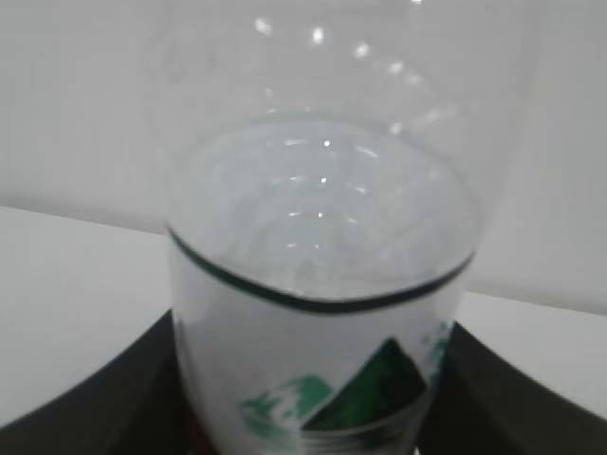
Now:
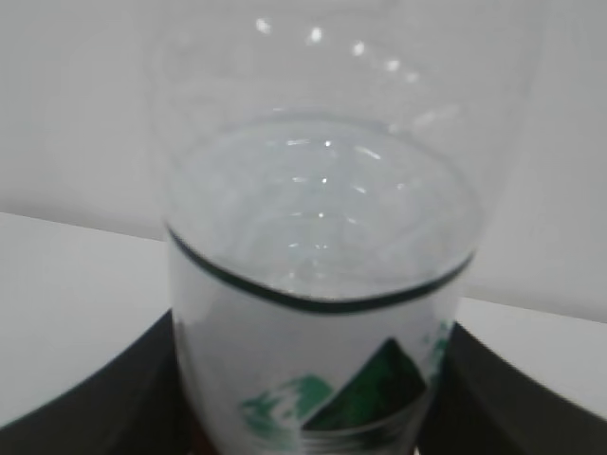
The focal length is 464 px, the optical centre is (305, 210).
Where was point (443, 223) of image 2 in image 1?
[432, 221]
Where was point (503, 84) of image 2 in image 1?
[490, 93]
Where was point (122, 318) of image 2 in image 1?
[130, 313]
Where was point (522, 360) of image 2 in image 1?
[502, 351]
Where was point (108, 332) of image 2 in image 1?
[117, 327]
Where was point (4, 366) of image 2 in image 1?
[21, 361]
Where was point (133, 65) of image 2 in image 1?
[133, 70]
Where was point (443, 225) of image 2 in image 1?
[432, 223]
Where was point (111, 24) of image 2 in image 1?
[111, 30]
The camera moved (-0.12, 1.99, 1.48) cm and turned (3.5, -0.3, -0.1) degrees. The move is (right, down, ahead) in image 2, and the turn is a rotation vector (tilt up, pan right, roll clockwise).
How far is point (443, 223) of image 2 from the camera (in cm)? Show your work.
In image 1: (432, 221)
Lens distortion: small
With the camera's turn undone = (432, 221) rotated by (-3.5, 0.3, 0.1) degrees = (435, 250)
Parallax in y = 250 − 223 = 27 px
Pixels from centre = 250 − 210 = 40 px
Depth = (focal length × move down − pixels from centre × move ahead) ÷ parallax = (464 × 1.99 − 40 × 1.48) ÷ 27 = (923.36 − 59.2) ÷ 27 = 864.16 ÷ 27 = 32.0 cm
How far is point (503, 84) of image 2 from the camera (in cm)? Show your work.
In image 1: (490, 93)
Lens distortion: small
With the camera's turn undone = (490, 93) rotated by (-3.5, 0.3, 0.1) degrees = (491, 123)
Parallax in y = 123 − 84 = 39 px
Pixels from centre = 123 − 210 = -87 px
Depth = (focal length × move down − pixels from centre × move ahead) ÷ parallax = (464 × 1.99 − (-87) × 1.48) ÷ 39 = (923.36 − (-128.76)) ÷ 39 = 1052.12 ÷ 39 = 27.0 cm
